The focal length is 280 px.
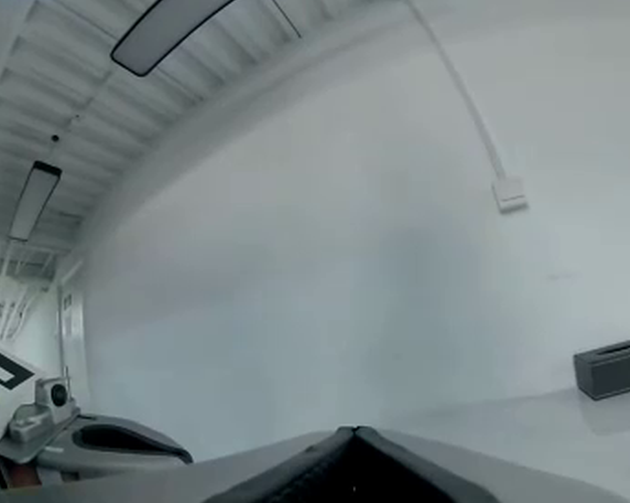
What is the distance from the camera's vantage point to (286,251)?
1.072 meters

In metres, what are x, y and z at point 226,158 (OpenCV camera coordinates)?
(-0.460, -0.484, 1.408)

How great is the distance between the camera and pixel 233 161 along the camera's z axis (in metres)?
1.369

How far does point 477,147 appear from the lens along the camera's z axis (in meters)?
0.799

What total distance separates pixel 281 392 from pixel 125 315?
52.36 inches

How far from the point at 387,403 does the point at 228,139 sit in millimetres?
1442

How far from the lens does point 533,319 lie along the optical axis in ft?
1.992

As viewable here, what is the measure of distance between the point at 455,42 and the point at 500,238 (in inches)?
33.75

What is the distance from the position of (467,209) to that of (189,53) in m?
1.667

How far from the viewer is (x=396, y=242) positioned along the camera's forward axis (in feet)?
2.831

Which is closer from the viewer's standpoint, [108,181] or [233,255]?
[233,255]

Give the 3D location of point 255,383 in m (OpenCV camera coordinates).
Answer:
(-0.247, 0.516, 1.019)

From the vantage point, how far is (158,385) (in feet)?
4.413

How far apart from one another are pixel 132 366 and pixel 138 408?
10.42 inches

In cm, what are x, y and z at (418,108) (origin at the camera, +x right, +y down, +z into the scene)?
(36.6, -53.7, 93.6)

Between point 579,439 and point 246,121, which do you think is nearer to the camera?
point 579,439

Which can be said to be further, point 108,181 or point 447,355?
point 108,181

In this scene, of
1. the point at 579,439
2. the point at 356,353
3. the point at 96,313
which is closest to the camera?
the point at 579,439

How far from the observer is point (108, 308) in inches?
70.97

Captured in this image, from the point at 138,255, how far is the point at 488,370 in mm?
1961

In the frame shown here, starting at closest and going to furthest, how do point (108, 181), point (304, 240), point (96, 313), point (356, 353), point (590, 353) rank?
point (590, 353)
point (356, 353)
point (304, 240)
point (96, 313)
point (108, 181)

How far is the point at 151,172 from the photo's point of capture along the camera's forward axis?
183.4 centimetres

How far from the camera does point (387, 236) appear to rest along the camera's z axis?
0.883 m
